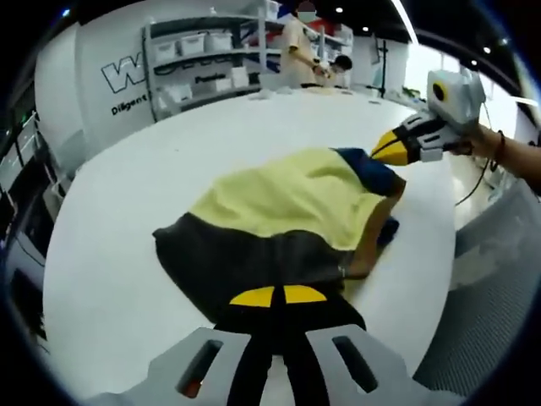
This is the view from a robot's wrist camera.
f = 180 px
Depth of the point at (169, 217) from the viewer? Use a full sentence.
Seen from the camera, the point at (169, 217) lies at a depth of 232 mm.

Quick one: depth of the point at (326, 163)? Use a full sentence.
The estimated depth of the point at (326, 163) from the camera is 218 mm.

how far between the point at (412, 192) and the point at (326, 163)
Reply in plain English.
Straight-line distance, the point at (412, 192) to the point at (326, 163): 193 mm.

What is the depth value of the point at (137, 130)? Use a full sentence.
The point at (137, 130) appears at a camera distance of 1739 mm.

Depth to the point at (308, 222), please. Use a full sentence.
The point at (308, 222) has a depth from the camera of 171 mm.

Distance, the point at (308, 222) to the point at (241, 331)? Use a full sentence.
The Euclidean distance from the point at (308, 222) to the point at (241, 331) measures 125 mm.

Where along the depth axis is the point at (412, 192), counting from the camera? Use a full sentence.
The camera depth at the point at (412, 192) is 257 mm.

